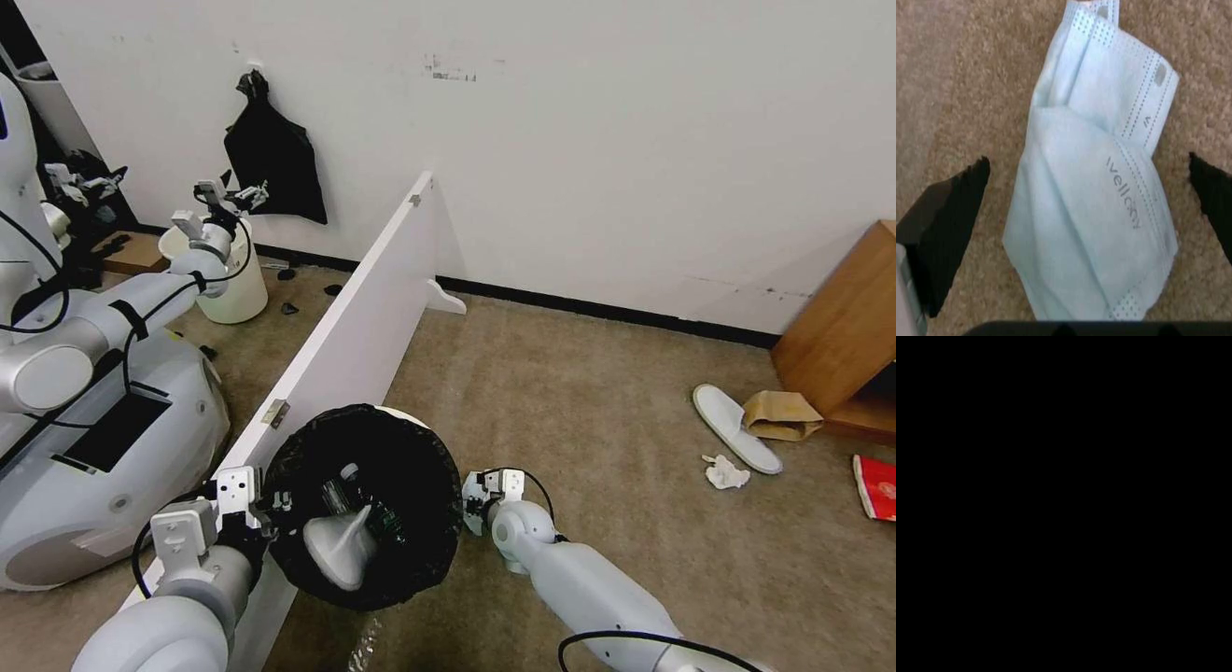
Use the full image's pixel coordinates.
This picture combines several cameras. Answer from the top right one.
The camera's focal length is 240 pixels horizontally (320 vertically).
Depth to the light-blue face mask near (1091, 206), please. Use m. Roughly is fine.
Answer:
0.09 m
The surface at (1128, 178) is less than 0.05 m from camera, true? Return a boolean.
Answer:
false
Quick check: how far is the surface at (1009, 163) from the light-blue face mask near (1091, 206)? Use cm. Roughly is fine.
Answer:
6 cm
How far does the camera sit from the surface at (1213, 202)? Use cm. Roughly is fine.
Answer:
10 cm
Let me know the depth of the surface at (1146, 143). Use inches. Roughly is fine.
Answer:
4 in
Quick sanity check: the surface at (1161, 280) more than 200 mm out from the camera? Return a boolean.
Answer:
false
